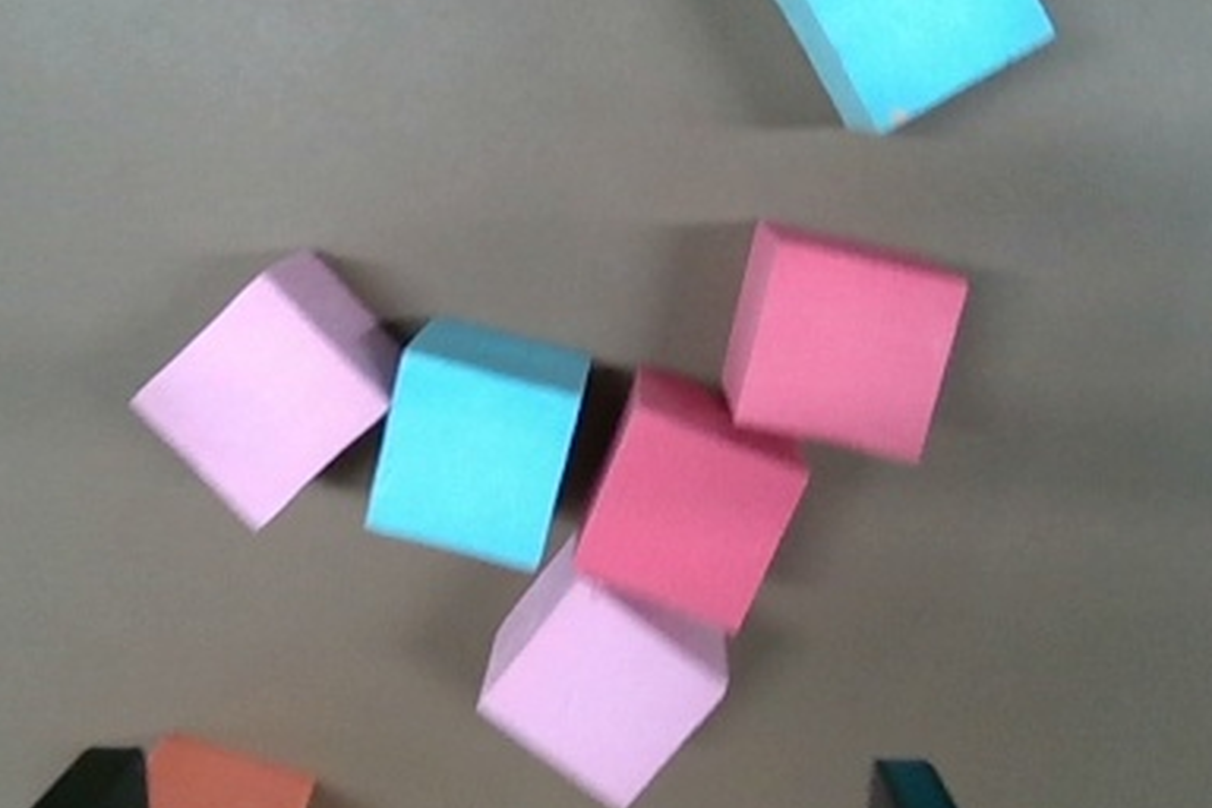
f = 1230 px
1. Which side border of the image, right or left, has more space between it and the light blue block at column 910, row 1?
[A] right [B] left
[B]
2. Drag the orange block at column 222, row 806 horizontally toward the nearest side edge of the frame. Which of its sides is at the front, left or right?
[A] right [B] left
[B]
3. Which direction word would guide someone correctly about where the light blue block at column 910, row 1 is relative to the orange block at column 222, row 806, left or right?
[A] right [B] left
[A]
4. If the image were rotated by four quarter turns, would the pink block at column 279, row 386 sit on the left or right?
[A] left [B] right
[A]
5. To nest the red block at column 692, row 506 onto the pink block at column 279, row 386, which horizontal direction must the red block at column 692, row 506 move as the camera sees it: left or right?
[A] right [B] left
[B]
